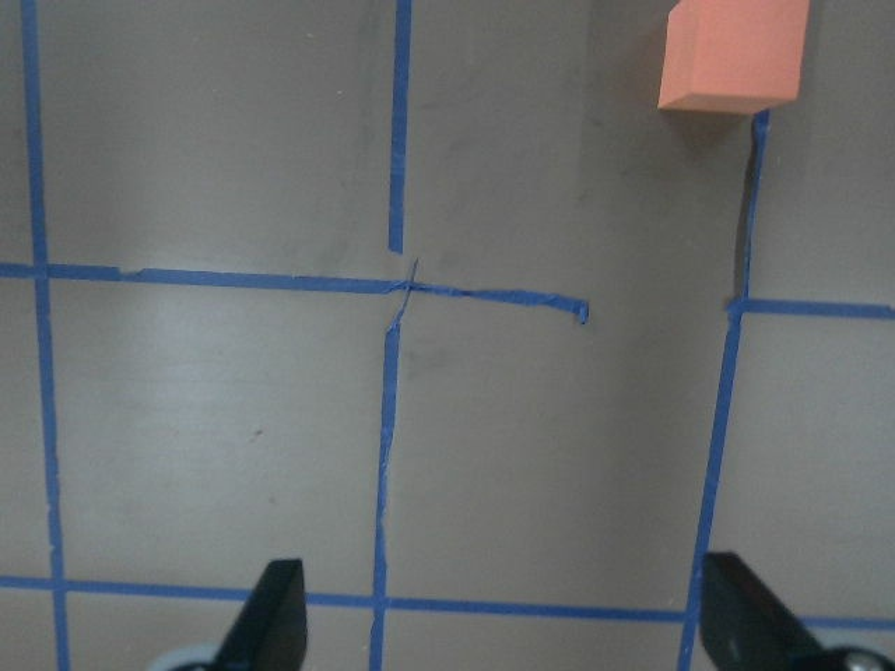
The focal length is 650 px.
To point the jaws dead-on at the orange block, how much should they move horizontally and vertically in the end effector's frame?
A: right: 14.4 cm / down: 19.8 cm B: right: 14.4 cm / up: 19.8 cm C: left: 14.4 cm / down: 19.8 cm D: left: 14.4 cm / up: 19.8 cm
B
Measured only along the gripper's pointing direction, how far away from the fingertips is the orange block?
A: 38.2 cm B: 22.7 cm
B
